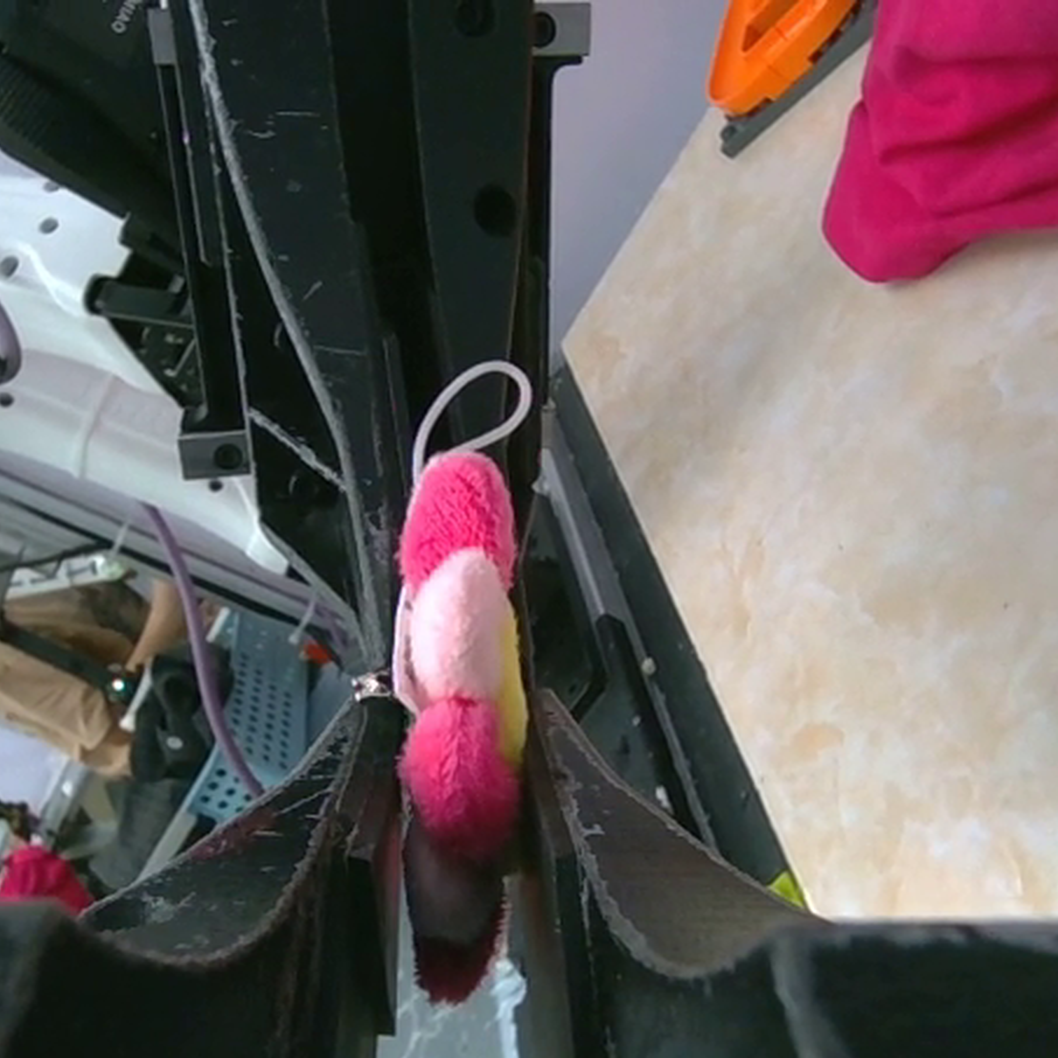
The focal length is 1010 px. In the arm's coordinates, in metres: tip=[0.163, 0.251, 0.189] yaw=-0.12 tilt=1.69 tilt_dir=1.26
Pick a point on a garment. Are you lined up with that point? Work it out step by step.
Garment: at (1052, 115)
Spot straight below the gripper: (459, 706)
Offset right in the image: about 0.127 m
Offset up in the image: about 0.242 m
Image right, in the arm's axes = (cos(yaw), sin(yaw)) = (cos(-0.12), sin(-0.12)) = (0.993, -0.120)
Image up, in the arm's axes = (-sin(yaw), cos(yaw)) = (0.120, 0.993)
Move = offset right * image right + offset up * image up = 0.127 * (0.993, -0.120) + 0.242 * (0.120, 0.993) = (0.155, 0.225) m
New position = tip + move = (0.163, 0.251) + (0.155, 0.225) = (0.318, 0.476) m
Distance to move = sqrt(0.155^2 + 0.225^2) = 0.273 m
Lined up (within 0.02 m)? 0.273 >= 0.02, so no
